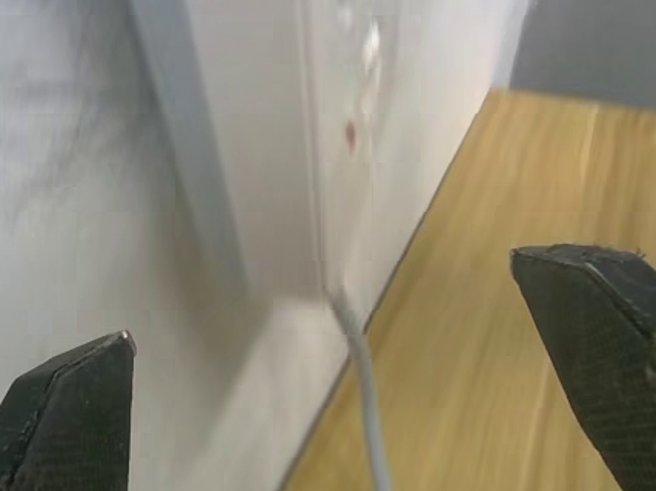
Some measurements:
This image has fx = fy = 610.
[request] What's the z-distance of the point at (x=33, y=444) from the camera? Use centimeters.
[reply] 6.8
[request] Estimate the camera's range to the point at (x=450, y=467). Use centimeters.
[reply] 26.3
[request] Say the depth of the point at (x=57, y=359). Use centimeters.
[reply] 9.3
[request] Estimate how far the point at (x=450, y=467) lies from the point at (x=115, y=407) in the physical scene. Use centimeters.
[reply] 20.4
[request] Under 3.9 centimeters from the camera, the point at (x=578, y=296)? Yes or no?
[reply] No.
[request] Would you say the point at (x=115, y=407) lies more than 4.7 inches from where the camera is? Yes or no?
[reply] No.
